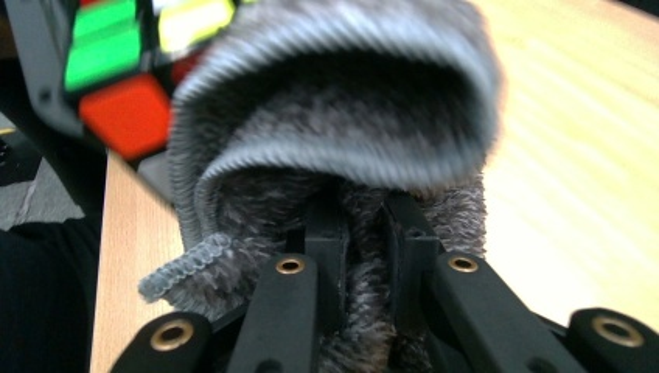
Pixel (421,146) is at a depth of 65mm.
Checking pixel (142,240) against pixel (406,316), the farther from the camera turns out to be pixel (142,240).
Measured from the camera, pixel (619,223) is 216mm away.
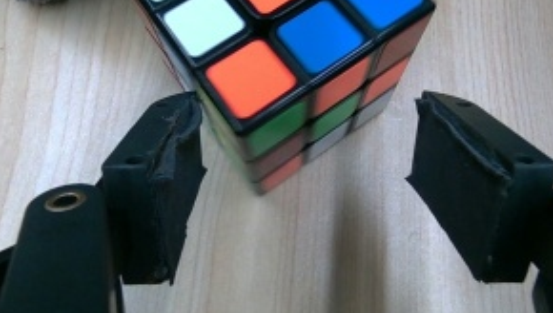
Pixel (111,197) is at a depth of 71mm.
Checking pixel (140,98) against the cube @ (286,27), the farther from the camera turns out to be pixel (140,98).
Measured from the camera, pixel (460,189) is 84mm away.
